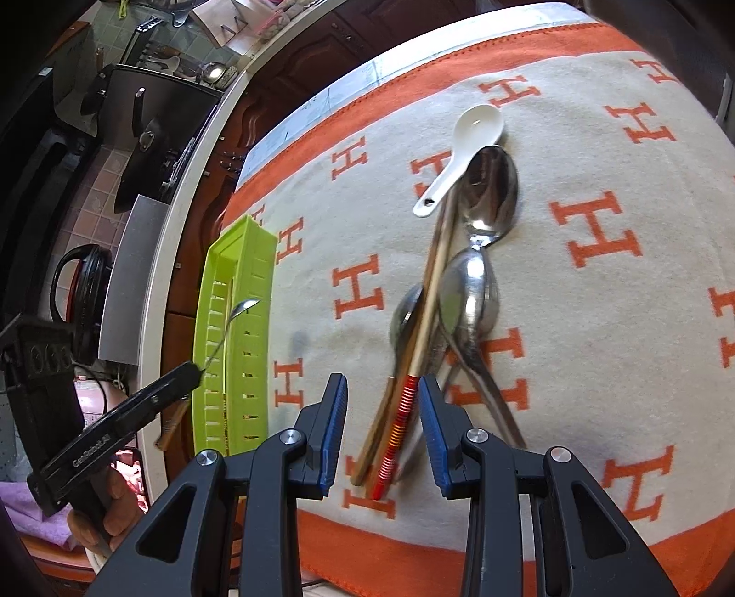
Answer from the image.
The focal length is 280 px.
What distance separates pixel (377, 342) from the camera (mm)? Format: JSON

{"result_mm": 198}

Depth of the red-banded chopstick at (404, 394) from the viewer (mm)? Format: JSON

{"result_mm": 169}

What's the straight distance from the red-banded chopstick at (404, 394) over to pixel (377, 342) (mm)? Format: JSON

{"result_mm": 44}

Find the distance between pixel (216, 455) and the camera. I need it in mm. Format: JSON

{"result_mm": 66}

In the actual world, pixel (501, 422) is how far from pixel (482, 264) (mm)? Format: JSON

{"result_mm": 86}

is pixel (459, 445) further away than 30 mm from cam
Format: JSON

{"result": true}

